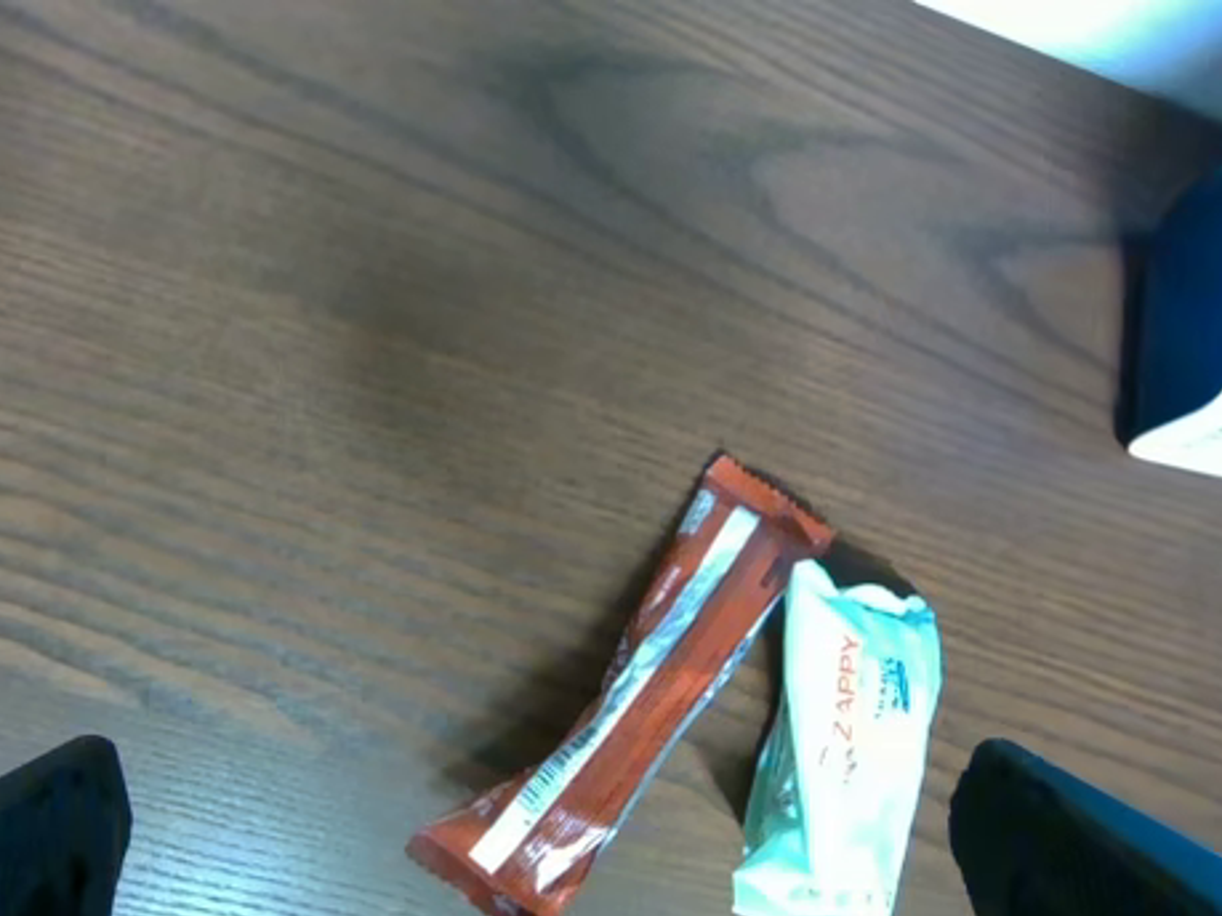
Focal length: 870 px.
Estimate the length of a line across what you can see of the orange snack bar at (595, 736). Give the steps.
Actual size ≈ 17.2 cm
Opposite edges: (472, 900), (779, 491)
Size in the image = √((779 − 472)² + (900 − 491)²) = 511 px
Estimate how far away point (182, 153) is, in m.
0.301
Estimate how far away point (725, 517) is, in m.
0.302
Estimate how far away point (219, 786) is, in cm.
27.5
